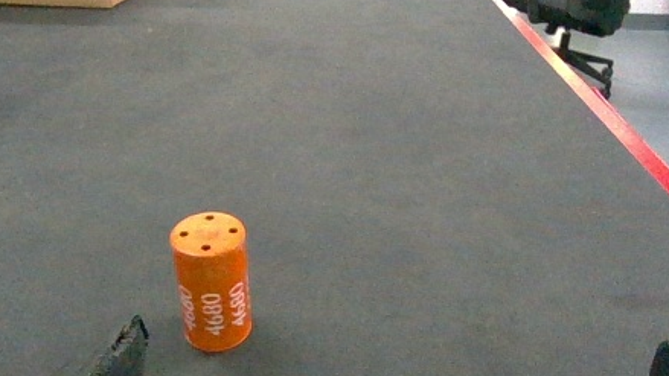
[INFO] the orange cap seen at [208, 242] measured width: 42 millimeters
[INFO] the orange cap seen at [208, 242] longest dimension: 88 millimeters
